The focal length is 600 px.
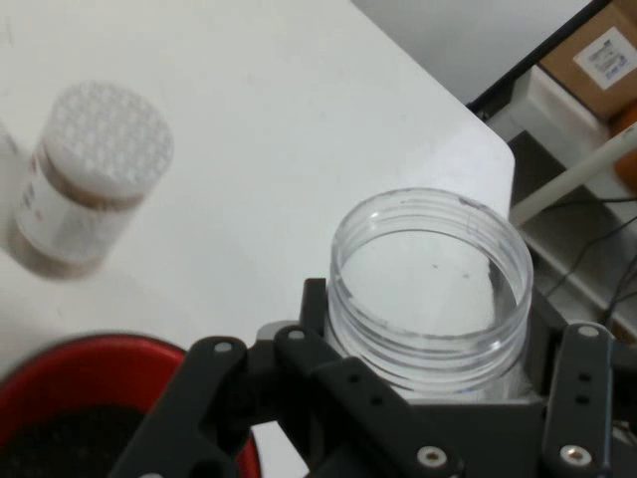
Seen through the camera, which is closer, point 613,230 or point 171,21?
point 171,21

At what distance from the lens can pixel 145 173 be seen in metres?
0.321

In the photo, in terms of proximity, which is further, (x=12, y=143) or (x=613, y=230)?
(x=613, y=230)

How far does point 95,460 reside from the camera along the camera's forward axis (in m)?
0.331

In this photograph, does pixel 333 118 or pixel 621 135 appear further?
pixel 621 135

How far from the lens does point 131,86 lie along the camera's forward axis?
50.2 centimetres

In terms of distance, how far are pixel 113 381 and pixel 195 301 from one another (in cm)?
10.3

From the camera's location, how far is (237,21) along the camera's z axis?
2.046 feet

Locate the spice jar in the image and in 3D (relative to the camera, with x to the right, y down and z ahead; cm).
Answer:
(90,179), at (-11.6, -3.0, 30.7)

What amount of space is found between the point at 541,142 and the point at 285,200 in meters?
0.865

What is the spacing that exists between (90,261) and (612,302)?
1.377 m

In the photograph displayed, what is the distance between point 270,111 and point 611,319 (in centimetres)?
128.7

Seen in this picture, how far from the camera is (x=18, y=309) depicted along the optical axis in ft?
1.205

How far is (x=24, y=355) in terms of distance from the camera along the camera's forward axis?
35.7cm

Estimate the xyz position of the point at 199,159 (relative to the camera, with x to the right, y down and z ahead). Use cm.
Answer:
(-10.1, -6.6, 50.7)

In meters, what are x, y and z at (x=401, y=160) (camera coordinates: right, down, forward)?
(0.092, -0.087, 0.677)

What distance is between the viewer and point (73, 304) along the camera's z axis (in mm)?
388

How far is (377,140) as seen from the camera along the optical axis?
0.669 m
